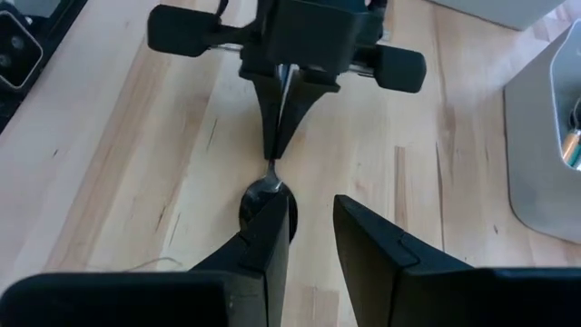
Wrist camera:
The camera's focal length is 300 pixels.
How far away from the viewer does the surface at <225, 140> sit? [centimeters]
25.4 cm
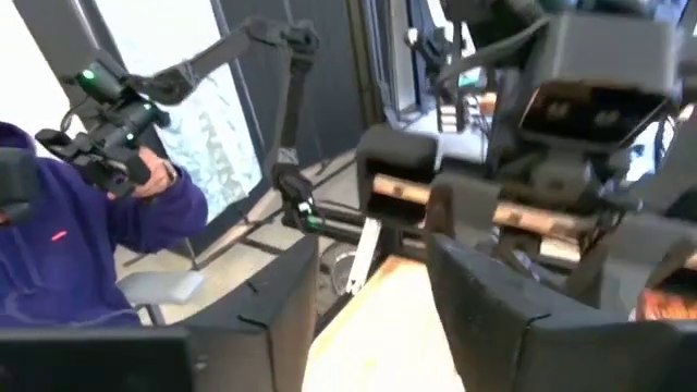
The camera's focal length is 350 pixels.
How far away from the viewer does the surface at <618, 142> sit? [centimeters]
15.2 cm
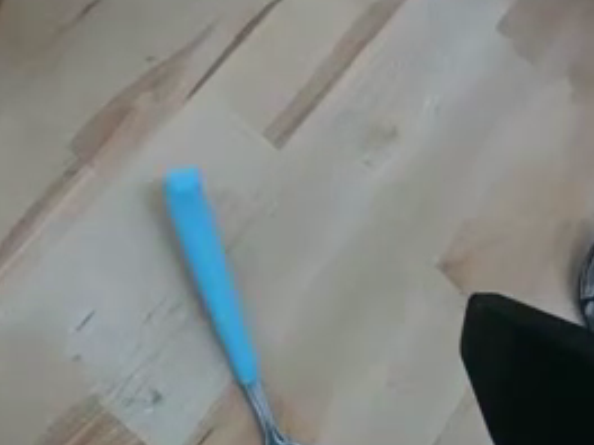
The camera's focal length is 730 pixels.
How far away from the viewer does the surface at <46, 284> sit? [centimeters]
26.3 cm
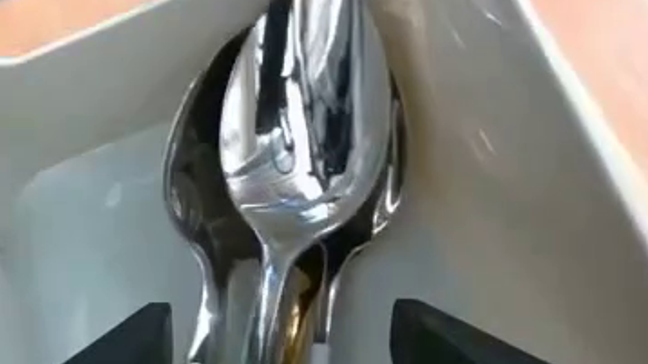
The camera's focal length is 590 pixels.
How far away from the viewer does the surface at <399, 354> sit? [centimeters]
11.3 cm
